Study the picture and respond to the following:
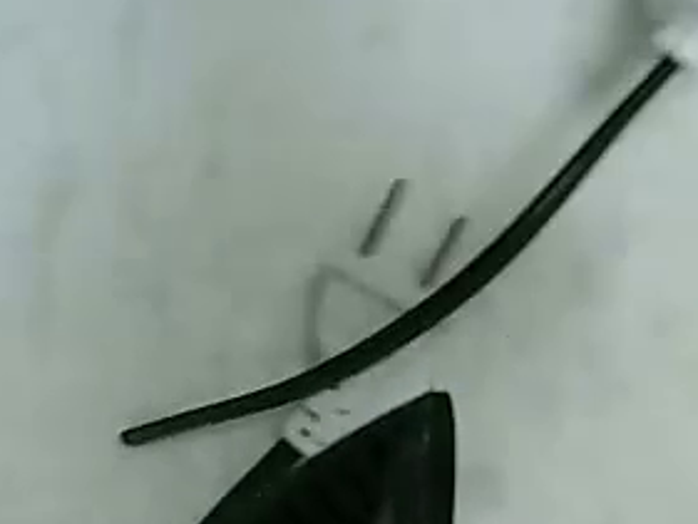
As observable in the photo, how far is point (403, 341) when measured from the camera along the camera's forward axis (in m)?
0.210

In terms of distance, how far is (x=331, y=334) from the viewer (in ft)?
0.721

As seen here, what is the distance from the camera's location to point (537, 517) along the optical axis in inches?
7.82

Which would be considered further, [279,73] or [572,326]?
[279,73]

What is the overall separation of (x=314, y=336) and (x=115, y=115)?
0.068 meters

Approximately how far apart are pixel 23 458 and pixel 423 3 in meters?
0.122

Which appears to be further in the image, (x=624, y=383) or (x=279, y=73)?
(x=279, y=73)

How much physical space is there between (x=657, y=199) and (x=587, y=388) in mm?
37

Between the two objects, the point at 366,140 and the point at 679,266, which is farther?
the point at 366,140

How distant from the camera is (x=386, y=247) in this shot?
219 millimetres

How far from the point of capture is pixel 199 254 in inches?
9.22

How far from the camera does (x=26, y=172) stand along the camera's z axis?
25.4 centimetres

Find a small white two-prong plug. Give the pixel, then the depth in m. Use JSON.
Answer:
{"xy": [363, 276], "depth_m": 0.220}

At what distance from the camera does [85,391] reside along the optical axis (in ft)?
0.778

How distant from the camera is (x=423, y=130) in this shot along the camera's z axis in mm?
221

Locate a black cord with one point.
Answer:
(545,199)

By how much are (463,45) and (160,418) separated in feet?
0.310

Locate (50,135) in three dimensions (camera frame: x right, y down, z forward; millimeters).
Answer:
(-63, -27, 254)

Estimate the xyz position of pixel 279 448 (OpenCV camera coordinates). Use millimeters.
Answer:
(-13, 36, 219)
